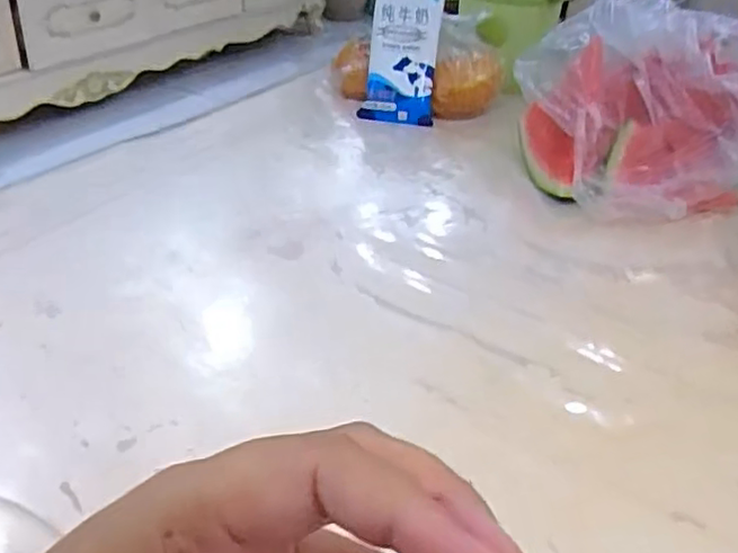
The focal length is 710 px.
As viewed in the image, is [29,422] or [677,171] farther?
[677,171]

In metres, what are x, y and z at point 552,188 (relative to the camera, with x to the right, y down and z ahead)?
(0.172, -0.083, 0.665)

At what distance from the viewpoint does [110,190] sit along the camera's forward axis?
645mm

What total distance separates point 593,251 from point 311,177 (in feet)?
0.882

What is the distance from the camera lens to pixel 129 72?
2.094 m

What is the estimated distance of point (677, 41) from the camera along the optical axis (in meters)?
0.624

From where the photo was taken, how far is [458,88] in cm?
82.6

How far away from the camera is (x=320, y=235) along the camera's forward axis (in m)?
0.602

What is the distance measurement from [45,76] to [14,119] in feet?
0.494

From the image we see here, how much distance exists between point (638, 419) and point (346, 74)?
1.916ft

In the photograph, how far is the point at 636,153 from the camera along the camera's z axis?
63.2cm

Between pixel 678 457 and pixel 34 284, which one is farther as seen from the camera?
pixel 34 284

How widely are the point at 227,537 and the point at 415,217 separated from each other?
0.493 meters

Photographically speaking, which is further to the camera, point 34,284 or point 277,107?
point 277,107

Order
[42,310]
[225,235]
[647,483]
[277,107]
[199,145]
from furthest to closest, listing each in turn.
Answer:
[277,107], [199,145], [225,235], [42,310], [647,483]

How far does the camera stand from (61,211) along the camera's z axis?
616 mm

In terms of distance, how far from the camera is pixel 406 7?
2.747 feet

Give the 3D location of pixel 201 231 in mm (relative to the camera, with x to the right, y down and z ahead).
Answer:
(-142, -38, 589)

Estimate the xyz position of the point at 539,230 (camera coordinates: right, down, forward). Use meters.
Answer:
(0.152, -0.042, 0.638)

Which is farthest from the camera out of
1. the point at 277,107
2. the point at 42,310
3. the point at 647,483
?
the point at 277,107

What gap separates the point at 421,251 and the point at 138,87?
1866 millimetres

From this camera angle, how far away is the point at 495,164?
2.406 feet

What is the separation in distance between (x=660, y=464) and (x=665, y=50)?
0.395 m
